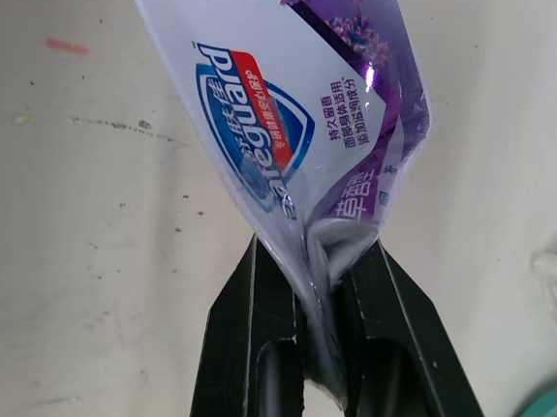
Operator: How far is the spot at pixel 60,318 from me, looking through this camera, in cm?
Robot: 13.1cm
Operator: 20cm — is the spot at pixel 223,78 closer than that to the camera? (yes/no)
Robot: yes
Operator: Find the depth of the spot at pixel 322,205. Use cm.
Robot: 8.4cm
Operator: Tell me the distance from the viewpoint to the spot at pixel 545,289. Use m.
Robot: 0.259m
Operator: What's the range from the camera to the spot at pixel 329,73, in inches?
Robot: 4.4in
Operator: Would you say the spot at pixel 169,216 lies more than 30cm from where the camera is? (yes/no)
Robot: no
